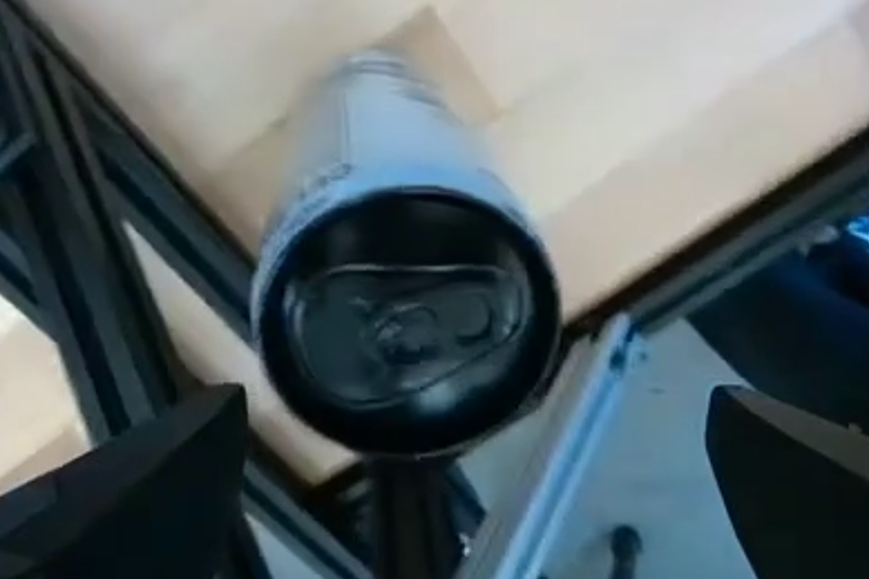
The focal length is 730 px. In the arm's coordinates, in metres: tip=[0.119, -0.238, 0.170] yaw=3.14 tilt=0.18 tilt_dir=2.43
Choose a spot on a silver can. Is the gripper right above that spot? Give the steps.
Silver can: at (400, 302)
Spot straight below the gripper: (443, 322)
Offset right in the image ~ -0.008 m
Offset up in the image ~ 0.004 m
Image right, in the arm's axes = (cos(yaw), sin(yaw)) = (cos(3.14), sin(3.14)) = (-1.000, 0.002)
Image up, in the arm's axes = (-sin(yaw), cos(yaw)) = (-0.002, -1.000)
Move = offset right * image right + offset up * image up = -0.008 * (-1.000, 0.002) + 0.004 * (-0.002, -1.000) = (0.008, -0.004) m
New position = tip + move = (0.119, -0.238) + (0.008, -0.004) = (0.127, -0.242) m
Length of the move = sqrt(0.008**2 + (-0.004)**2) = 0.009 m
Lined up (within 0.02 m)? 0.009 < 0.02, so yes
